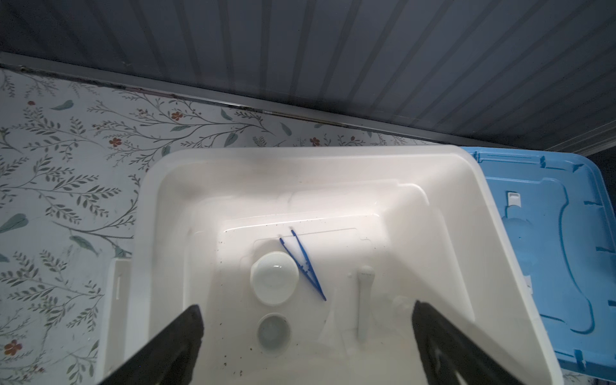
To reach the smaller dish seen at [274, 273], the white plastic box seen at [394, 209] would have to move horizontally in the image, toward the left.
Direction to move the gripper sideways, toward the white pestle seen at [366, 271]: right.
Toward the white plastic box seen at [394, 209], the white pestle seen at [366, 271] must move in the image in this vertical direction: up.
